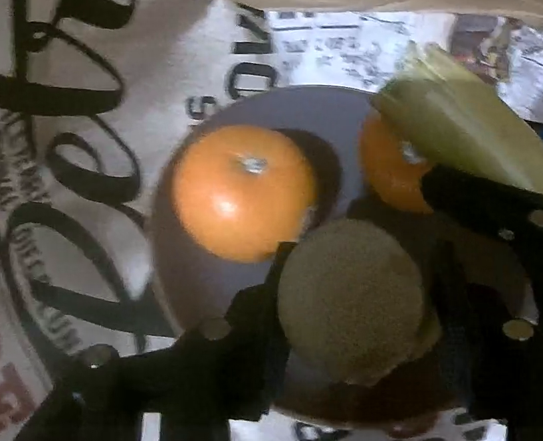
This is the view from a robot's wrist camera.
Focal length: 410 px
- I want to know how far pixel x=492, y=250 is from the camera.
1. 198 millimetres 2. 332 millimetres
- 1
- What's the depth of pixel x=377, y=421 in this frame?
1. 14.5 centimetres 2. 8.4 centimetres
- 1
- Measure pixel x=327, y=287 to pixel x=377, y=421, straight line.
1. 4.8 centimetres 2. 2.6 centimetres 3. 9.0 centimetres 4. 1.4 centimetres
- 3
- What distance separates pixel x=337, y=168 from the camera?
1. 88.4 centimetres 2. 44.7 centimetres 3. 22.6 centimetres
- 3
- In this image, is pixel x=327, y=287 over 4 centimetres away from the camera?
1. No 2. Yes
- 2
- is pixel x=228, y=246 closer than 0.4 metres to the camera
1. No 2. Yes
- 2
